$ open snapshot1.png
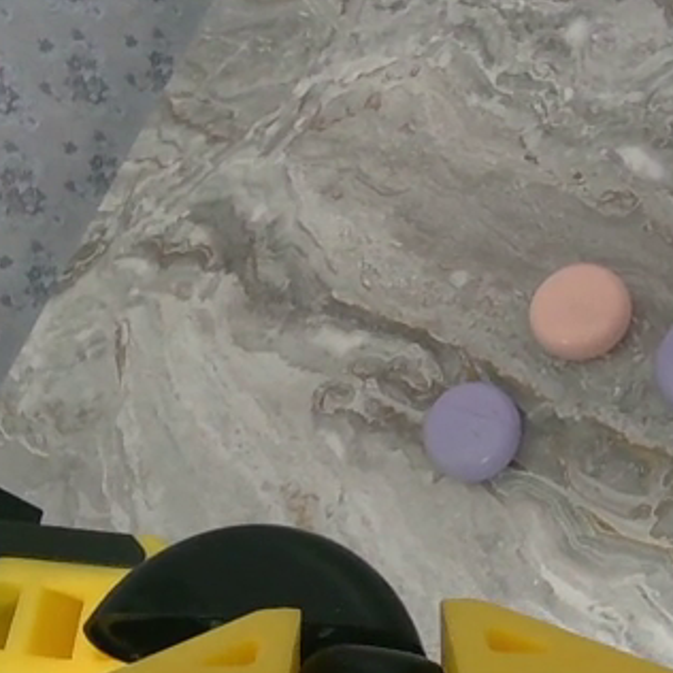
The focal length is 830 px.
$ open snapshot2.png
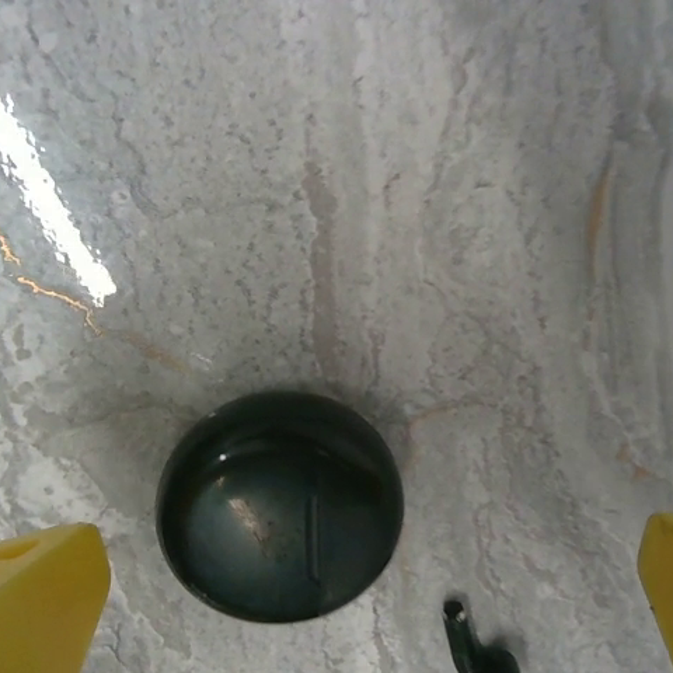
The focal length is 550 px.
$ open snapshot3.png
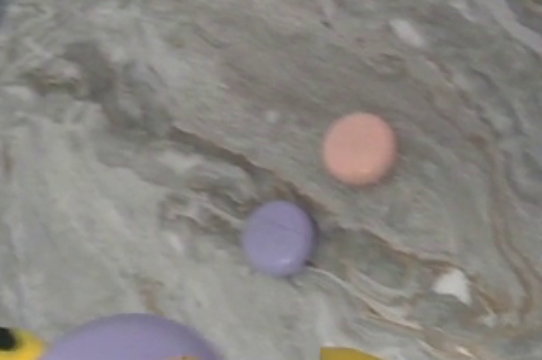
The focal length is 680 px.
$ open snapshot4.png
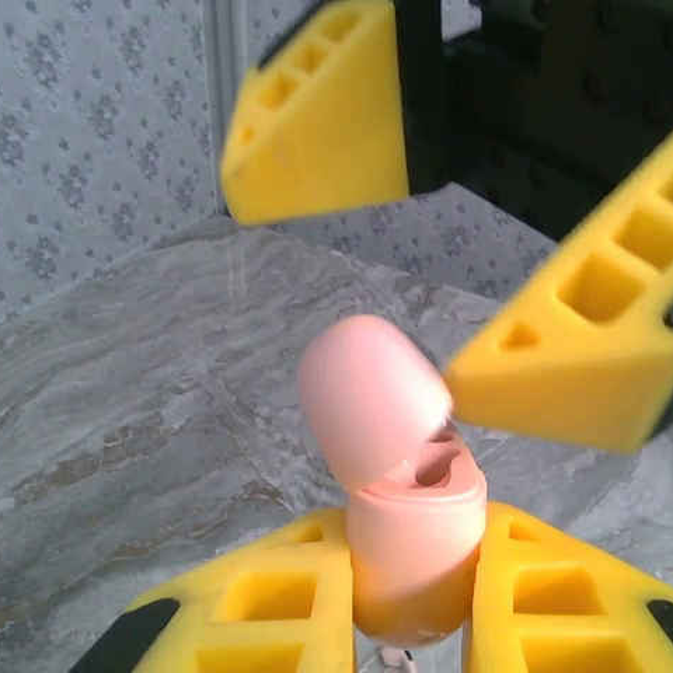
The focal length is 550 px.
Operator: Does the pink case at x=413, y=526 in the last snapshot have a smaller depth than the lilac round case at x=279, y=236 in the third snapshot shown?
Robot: Yes.
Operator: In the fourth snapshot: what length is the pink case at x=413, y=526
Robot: Approx. 0.047 m.
